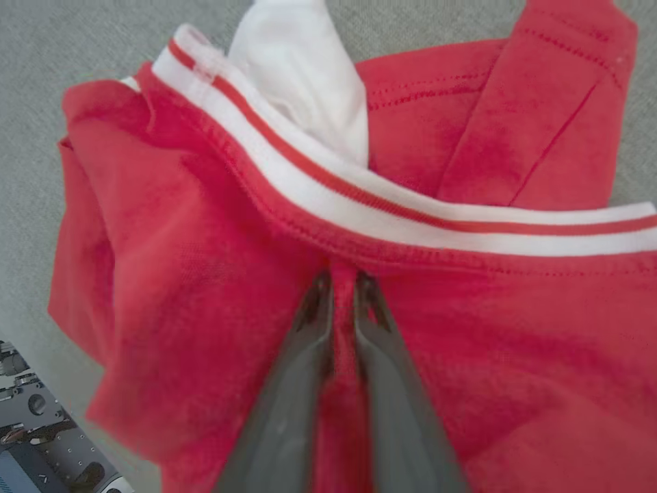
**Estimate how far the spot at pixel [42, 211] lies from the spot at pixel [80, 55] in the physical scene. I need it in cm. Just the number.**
6.7

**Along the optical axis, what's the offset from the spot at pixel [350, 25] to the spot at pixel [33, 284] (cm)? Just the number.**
3.8

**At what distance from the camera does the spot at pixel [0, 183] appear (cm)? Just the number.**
15.5

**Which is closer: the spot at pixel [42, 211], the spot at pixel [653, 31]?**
spot at pixel [653, 31]

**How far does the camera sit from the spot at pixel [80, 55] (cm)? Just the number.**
13.9

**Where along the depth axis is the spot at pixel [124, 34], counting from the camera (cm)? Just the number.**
13.3

